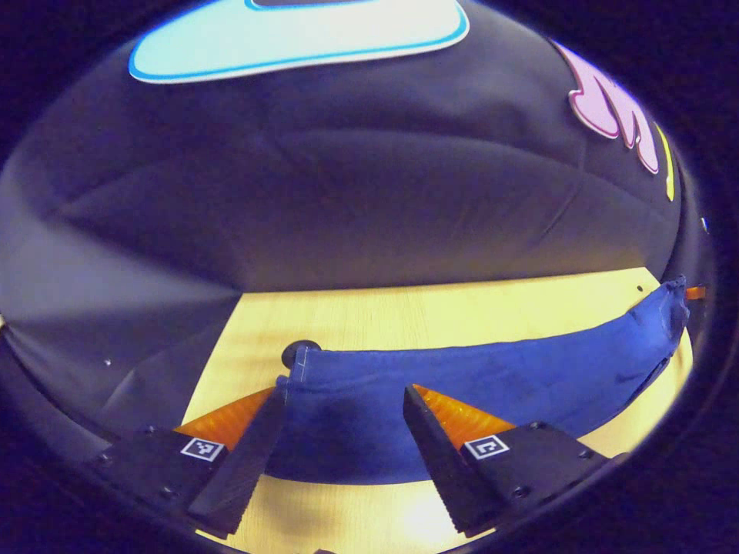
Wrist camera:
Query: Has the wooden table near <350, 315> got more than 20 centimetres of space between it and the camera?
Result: Yes.
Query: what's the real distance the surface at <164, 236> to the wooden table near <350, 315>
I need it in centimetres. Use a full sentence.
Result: Going straight from the surface at <164, 236> to the wooden table near <350, 315> covers 30.1 centimetres.
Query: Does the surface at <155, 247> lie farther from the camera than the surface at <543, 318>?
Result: No.
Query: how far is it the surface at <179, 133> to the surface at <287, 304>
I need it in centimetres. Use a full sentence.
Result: The surface at <287, 304> lies at a distance from the surface at <179, 133> of about 32.1 centimetres.
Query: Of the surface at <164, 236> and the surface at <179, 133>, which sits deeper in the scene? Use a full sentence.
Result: Between the surface at <164, 236> and the surface at <179, 133>, the one lying at greater depth is the surface at <164, 236>.
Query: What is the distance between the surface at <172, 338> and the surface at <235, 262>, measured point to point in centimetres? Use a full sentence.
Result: Measured in 3D, the distance from the surface at <172, 338> to the surface at <235, 262> is 22.2 centimetres.
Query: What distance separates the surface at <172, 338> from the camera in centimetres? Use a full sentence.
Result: In camera coordinates, the surface at <172, 338> has a depth of 32.9 centimetres.
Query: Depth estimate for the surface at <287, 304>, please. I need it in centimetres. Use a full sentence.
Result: From the viewpoint of this photo, the surface at <287, 304> is 38.1 centimetres away.
